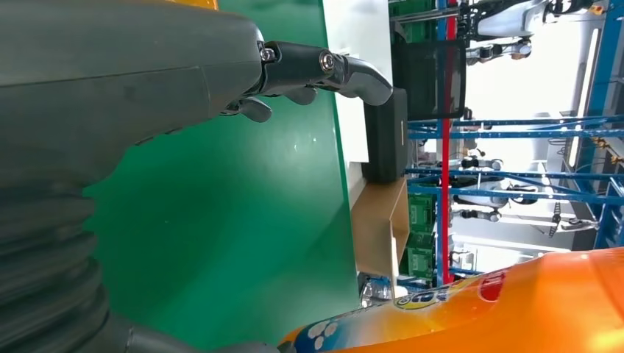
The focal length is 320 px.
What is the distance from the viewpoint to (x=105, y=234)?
27.8cm

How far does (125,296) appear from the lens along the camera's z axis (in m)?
0.30

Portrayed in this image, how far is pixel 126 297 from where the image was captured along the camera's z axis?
0.976ft
